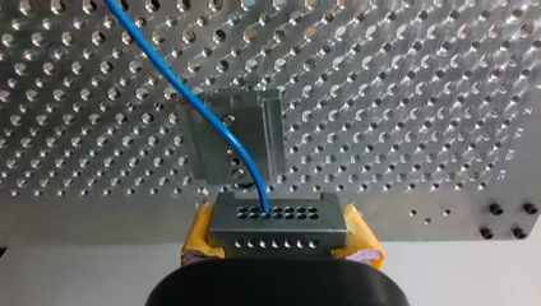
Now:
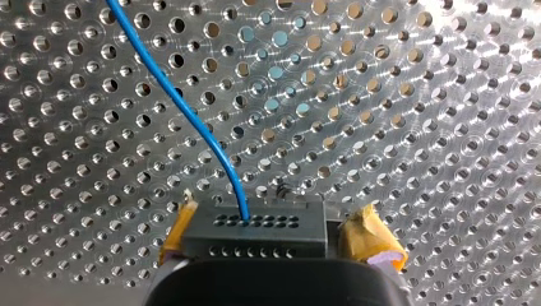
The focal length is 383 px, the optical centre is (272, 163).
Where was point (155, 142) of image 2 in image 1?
[143, 57]
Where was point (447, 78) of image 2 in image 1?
out of view
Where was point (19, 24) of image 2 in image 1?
out of view
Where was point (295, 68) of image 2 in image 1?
out of view
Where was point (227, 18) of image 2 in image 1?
out of view
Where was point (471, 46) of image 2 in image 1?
out of view
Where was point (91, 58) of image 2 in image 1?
out of view
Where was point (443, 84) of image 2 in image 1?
out of view
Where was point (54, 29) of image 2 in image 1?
out of view
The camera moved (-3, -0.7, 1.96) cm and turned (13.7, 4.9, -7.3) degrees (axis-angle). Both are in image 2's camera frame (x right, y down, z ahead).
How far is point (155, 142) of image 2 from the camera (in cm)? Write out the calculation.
Same point in image 1: (143, 57)
Lens distortion: small
Corrected for the turn = (143, 57) rotated by (-13.7, -4.9, 7.3) degrees = (120, 132)
Shift in x = 120 - 155 = -35 px
Pixels from centre = 120 - 272 = -152 px
Depth = (focal length × move right - pixels from centre × move ahead) / shift = (383 × (-3) - (-152) × 1.96) / (-35) = (-1149 - (-297.92)) / (-35) = -851.08 / (-35) = 24.3 cm
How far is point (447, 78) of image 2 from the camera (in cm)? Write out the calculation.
Same point in image 1: out of view, so can't triangulate
Depth ≈ 23.2 cm
